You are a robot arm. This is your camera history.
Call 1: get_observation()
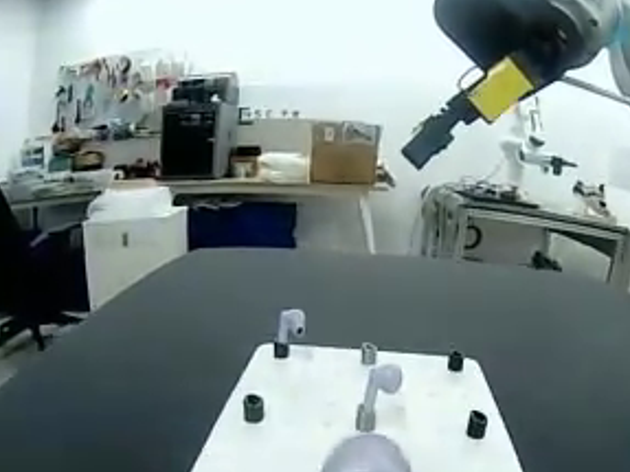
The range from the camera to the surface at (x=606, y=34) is 34.8 centimeters.
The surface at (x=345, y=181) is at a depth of 251.7 centimeters.
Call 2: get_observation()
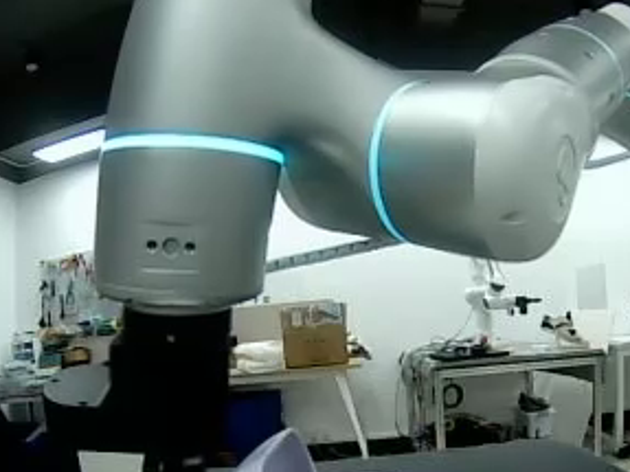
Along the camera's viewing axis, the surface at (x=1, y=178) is 338.4 centimeters out.
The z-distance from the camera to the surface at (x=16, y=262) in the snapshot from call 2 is 345.5 centimeters.
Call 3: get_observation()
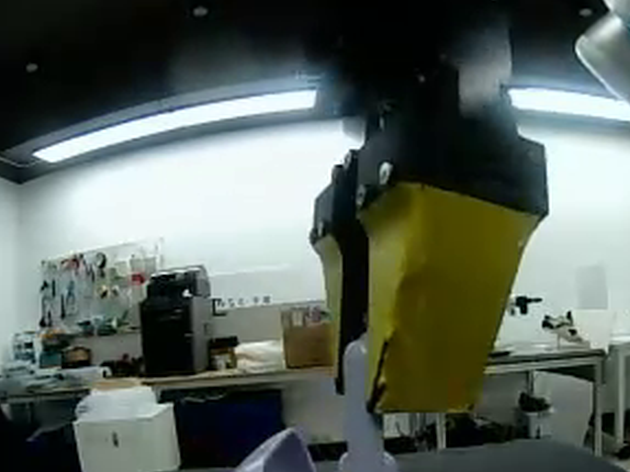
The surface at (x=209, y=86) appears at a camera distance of 317.0 centimeters.
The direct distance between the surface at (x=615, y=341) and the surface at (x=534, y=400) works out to 68.2 centimeters.
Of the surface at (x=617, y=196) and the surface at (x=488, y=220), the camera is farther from the surface at (x=617, y=196).
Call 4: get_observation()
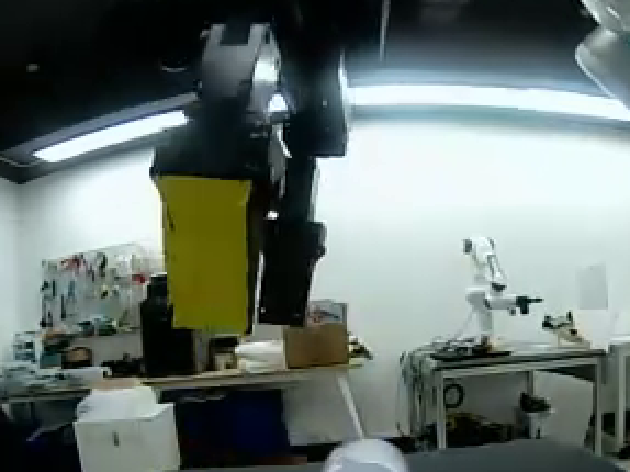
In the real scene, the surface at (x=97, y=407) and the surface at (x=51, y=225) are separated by 212.9 centimeters, point to point.
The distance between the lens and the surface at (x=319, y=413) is 291.8 centimeters.
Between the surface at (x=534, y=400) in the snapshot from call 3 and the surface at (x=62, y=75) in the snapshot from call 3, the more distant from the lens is the surface at (x=62, y=75) in the snapshot from call 3.
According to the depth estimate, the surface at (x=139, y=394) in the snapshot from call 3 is 209.0 centimeters from the camera.
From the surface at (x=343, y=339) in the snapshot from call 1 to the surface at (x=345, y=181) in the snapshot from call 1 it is 219.2 centimeters.
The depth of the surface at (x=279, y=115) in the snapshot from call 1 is 304.0 centimeters.
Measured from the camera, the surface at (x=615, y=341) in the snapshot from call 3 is 240.0 centimeters away.
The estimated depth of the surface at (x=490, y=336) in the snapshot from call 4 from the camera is 249.4 centimeters.
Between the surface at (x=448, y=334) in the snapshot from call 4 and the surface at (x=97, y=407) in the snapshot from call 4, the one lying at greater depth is the surface at (x=448, y=334) in the snapshot from call 4.
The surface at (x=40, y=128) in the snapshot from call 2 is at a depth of 315.7 centimeters.
